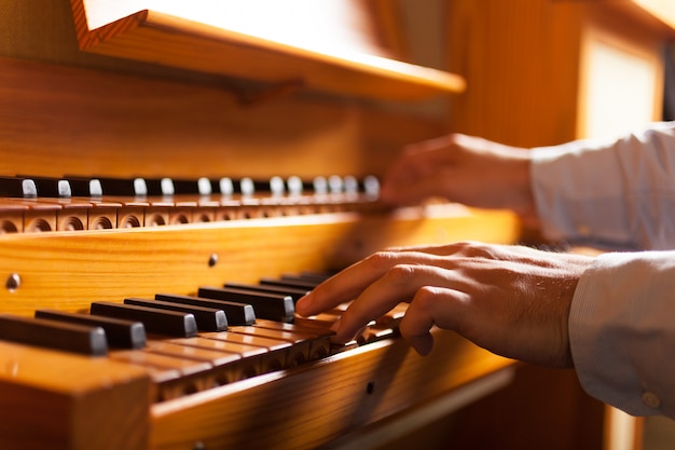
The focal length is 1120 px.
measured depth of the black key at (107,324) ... 622 mm
